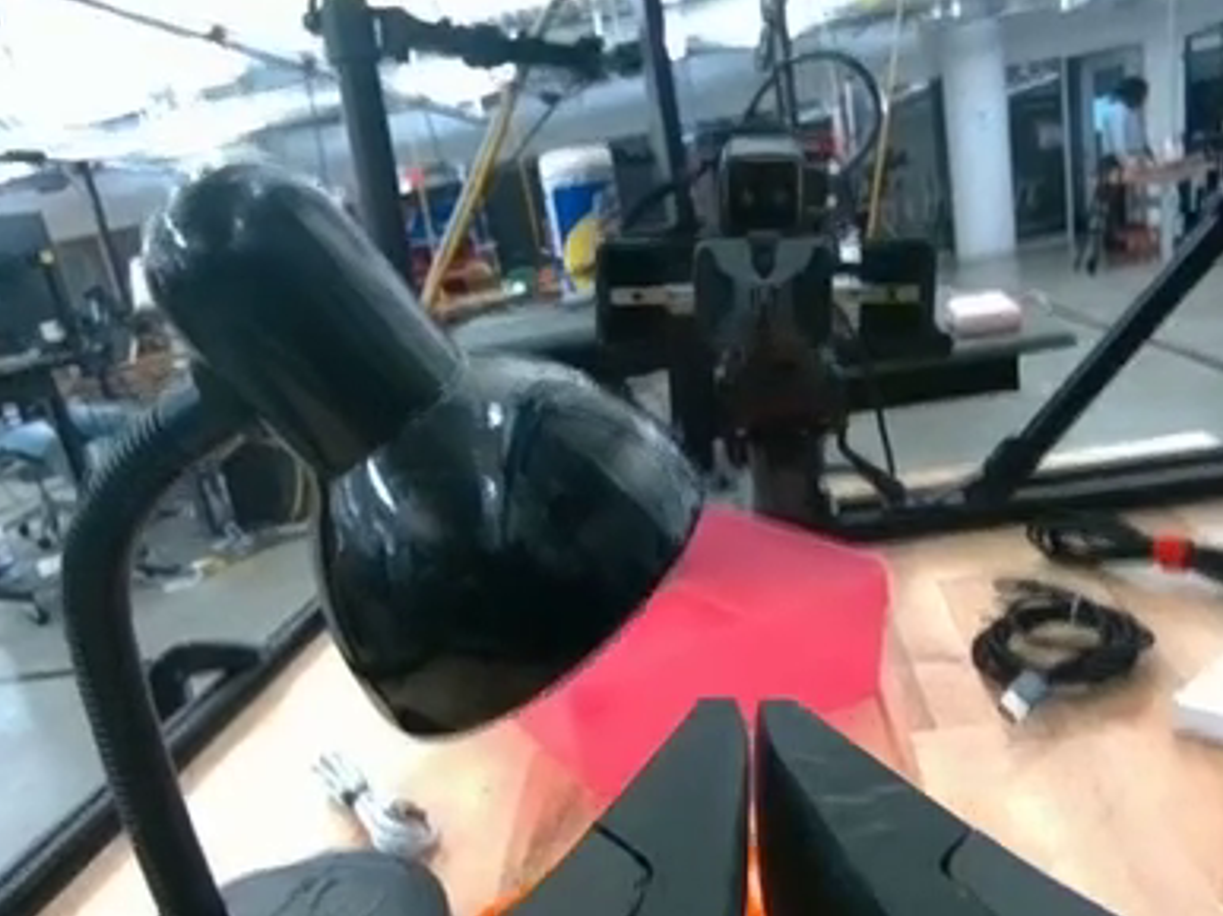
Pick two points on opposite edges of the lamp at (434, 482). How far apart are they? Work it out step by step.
True span ≈ 15.8 cm
Endpoints: (166, 213), (598, 646)
Span in the image = √((598 − 166)² + (646 − 213)²) = 612 px
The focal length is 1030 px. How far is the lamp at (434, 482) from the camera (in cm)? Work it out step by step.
Depth = focal length × true span / span in the image = 1030 × 15.8 / 612 = 26.6 cm
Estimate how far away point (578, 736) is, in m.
0.480
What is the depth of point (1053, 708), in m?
0.478
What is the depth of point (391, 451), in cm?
27.9
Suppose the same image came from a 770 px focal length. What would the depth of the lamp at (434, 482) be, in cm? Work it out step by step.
Depth = focal length × true span / span in the image = 770 × 15.8 / 612 = 19.9 cm
